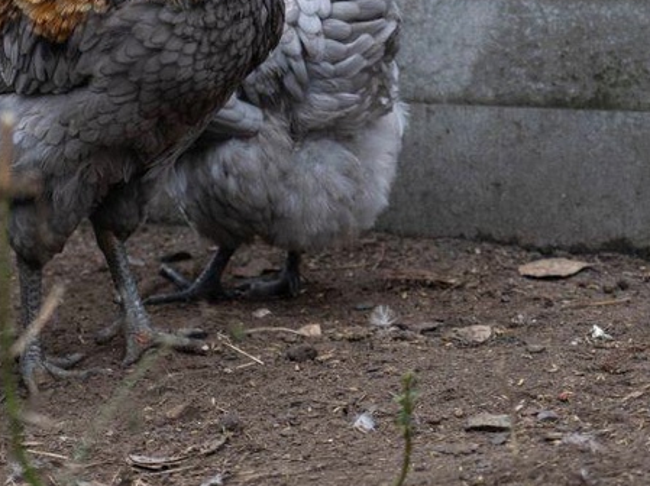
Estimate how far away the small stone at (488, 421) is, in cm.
378.5
